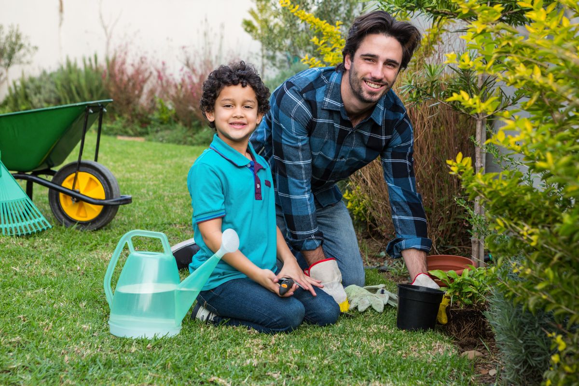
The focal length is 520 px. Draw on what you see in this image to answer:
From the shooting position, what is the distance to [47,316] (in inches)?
84.6

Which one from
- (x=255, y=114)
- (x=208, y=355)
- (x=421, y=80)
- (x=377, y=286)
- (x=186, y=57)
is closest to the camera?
(x=208, y=355)

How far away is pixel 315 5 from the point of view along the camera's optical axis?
7.43 m

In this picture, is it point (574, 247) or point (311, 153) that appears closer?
point (574, 247)

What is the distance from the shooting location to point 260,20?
35.0 ft

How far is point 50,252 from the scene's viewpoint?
3.09 metres

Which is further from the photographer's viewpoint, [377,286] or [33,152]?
[33,152]

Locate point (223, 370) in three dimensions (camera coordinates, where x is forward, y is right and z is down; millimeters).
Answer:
(1763, -225, 600)

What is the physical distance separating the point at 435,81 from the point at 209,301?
1.55 m

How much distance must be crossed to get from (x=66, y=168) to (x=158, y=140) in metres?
6.58

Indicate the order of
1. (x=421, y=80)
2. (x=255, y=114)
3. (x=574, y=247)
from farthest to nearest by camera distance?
(x=421, y=80) > (x=255, y=114) > (x=574, y=247)

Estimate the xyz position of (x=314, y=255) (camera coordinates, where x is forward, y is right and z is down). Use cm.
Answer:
(259, 13, 31)

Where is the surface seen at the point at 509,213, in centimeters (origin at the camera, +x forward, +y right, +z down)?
(136, 58, 5)

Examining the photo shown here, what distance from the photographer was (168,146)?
9.02 metres

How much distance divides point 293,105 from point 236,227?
0.72 metres

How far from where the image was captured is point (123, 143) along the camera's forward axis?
8.99 m

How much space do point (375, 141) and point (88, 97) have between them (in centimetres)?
961

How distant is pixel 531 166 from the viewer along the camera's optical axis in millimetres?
1317

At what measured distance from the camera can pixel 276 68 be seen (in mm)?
10422

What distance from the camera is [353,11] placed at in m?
8.36

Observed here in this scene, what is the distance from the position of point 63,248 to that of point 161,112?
319 inches

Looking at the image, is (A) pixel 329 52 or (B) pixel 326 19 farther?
(B) pixel 326 19

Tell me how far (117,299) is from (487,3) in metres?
2.07
